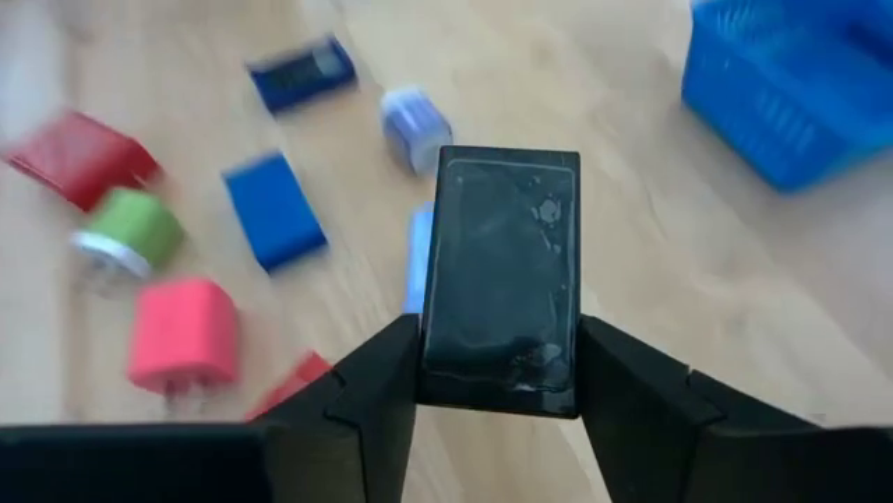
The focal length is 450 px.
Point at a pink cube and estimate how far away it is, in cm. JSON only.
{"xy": [184, 356], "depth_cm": 17.5}
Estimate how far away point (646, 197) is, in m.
0.246
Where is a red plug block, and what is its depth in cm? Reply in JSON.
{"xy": [78, 155], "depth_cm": 23.8}
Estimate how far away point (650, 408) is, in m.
0.068
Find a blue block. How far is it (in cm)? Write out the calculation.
Position in the image: (283, 232)
Edges: (243, 225), (303, 195)
Size in pixels = √((303 − 243)² + (225 − 195)²) = 67 px
True size ≈ 3.3 cm
Distance = focal length × true size ÷ size in pixels = 450 × 3.3 ÷ 67 = 22.2 cm
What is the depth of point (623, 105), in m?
0.283
